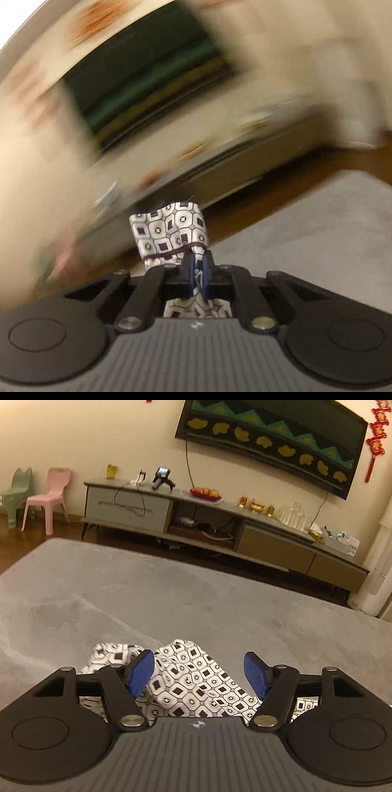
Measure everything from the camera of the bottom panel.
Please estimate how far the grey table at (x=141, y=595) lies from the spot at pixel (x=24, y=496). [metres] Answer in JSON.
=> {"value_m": 1.91}
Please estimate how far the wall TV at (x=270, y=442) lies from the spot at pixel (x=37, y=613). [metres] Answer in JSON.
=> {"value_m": 1.64}
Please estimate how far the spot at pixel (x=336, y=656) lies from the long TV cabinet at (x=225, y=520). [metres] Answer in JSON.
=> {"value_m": 1.36}
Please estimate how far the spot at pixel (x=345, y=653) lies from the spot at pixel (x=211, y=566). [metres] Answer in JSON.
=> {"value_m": 1.23}
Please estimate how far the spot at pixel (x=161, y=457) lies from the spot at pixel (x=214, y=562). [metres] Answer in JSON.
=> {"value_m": 0.90}
